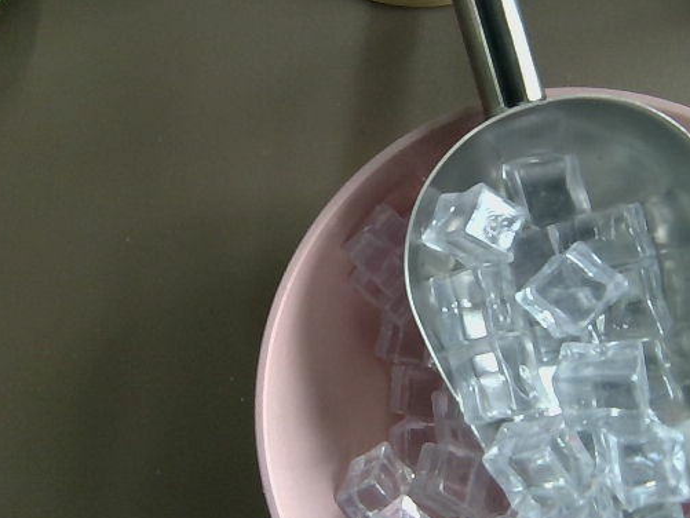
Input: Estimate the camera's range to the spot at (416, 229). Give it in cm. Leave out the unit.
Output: 19.4
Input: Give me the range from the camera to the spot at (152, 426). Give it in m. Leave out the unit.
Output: 0.298
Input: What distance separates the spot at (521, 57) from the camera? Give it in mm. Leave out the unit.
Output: 183
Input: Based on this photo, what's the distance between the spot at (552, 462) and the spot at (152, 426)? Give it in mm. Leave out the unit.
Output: 185
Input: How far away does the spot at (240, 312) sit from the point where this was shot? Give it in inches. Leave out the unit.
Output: 11.9
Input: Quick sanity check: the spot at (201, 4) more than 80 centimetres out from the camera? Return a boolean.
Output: False
